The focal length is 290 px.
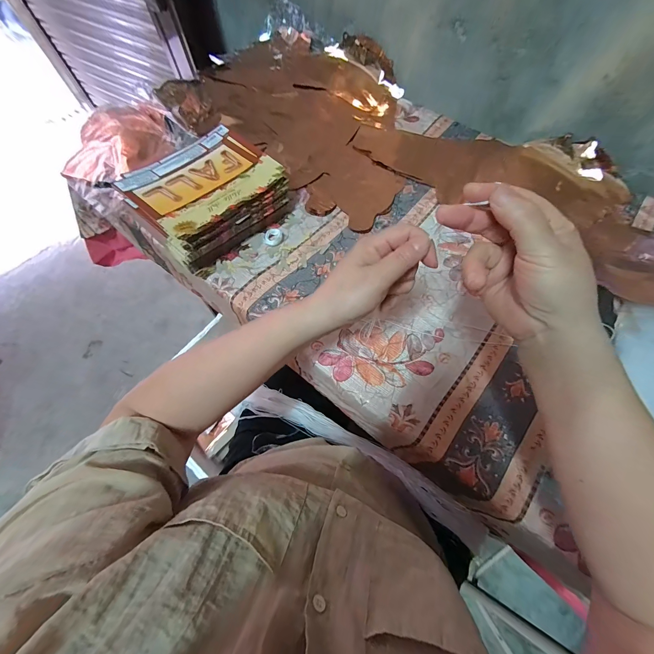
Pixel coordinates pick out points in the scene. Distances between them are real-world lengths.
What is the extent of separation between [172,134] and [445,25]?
0.518m

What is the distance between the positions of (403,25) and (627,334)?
2.127ft

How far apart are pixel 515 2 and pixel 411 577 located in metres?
0.755

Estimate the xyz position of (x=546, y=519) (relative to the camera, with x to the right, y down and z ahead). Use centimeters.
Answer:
(22.9, 20.1, 30.6)

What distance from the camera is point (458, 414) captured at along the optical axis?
35.8cm

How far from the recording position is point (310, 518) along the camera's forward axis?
0.845 ft

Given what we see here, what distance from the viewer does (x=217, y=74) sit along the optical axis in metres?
0.612

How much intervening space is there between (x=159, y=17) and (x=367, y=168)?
65.1 cm

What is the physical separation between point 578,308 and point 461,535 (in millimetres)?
403

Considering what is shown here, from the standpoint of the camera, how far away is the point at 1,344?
3.786 ft

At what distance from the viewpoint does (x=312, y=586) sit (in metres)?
0.214

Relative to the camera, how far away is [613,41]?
0.417 meters

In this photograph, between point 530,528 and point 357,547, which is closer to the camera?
point 357,547

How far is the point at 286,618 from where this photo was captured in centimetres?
18.8

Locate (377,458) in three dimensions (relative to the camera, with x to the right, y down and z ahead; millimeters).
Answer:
(84, 222, 492)

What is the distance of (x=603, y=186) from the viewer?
51.1cm

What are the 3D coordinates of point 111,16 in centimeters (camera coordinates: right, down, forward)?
(-82.8, -119.4, 112.8)

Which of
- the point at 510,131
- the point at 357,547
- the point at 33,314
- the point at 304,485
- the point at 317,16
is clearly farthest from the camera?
the point at 33,314

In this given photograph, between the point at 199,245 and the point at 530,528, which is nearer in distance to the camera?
the point at 530,528

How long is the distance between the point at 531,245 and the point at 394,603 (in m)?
0.265

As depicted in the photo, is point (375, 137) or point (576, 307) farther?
point (375, 137)

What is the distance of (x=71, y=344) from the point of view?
1159 millimetres

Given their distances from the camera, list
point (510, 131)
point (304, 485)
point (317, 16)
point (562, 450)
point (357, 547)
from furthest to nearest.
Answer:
1. point (317, 16)
2. point (510, 131)
3. point (304, 485)
4. point (357, 547)
5. point (562, 450)
